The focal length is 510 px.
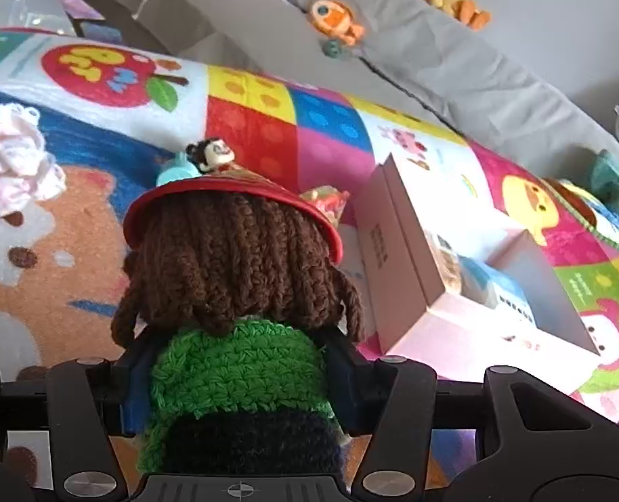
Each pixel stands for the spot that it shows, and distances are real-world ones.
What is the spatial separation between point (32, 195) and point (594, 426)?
25.9 cm

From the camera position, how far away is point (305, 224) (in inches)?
5.78

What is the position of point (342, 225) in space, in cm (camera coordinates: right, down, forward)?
(2.9, -2.2, 44.3)

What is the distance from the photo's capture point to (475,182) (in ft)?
2.077

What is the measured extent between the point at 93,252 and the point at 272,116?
0.274 metres

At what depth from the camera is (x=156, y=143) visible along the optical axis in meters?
0.388

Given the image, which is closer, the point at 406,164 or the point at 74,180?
the point at 74,180

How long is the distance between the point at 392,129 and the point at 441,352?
35.3 cm

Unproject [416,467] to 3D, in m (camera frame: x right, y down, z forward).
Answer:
(0.016, 0.032, 0.068)

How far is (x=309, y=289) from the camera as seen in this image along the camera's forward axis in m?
0.132

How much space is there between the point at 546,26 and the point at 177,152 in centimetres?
141.7

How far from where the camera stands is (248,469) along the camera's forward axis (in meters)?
0.101

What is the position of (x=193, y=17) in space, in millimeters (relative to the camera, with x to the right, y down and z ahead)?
(-285, -594, 1171)

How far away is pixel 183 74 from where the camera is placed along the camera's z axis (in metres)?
0.462

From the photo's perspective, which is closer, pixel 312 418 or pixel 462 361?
pixel 312 418

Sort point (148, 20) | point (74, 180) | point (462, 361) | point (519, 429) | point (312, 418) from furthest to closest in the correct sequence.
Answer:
1. point (148, 20)
2. point (462, 361)
3. point (74, 180)
4. point (312, 418)
5. point (519, 429)

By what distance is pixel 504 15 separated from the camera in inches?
56.59

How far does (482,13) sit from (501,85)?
0.349 m

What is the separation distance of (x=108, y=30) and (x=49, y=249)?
125.4 cm

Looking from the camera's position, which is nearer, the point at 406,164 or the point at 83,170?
the point at 83,170

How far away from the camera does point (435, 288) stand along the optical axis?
31.5cm

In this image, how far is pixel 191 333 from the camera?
0.391ft

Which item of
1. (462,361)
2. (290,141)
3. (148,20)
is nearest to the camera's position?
(462,361)
